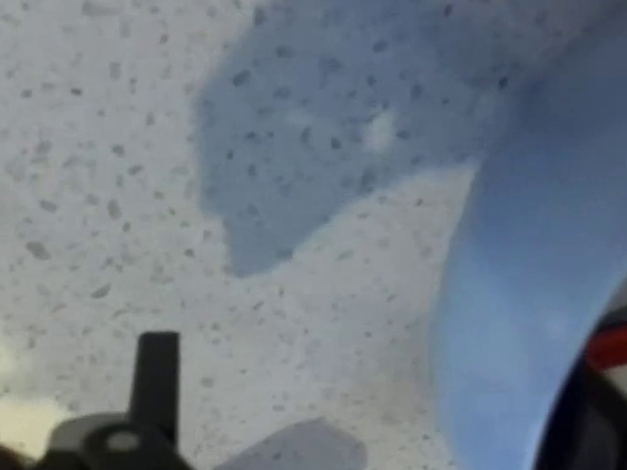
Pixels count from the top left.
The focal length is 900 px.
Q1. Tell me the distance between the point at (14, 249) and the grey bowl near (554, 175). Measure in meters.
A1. About 0.106 m apart.

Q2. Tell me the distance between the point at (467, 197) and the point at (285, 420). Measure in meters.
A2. About 0.069 m apart.

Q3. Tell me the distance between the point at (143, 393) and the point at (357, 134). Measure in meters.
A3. About 0.078 m apart.

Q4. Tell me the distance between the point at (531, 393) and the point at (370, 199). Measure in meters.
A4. About 0.058 m apart.

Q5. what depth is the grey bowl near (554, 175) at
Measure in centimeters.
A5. 18.0 cm from the camera.

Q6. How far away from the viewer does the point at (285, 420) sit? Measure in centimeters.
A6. Somewhere near 22.3 cm.

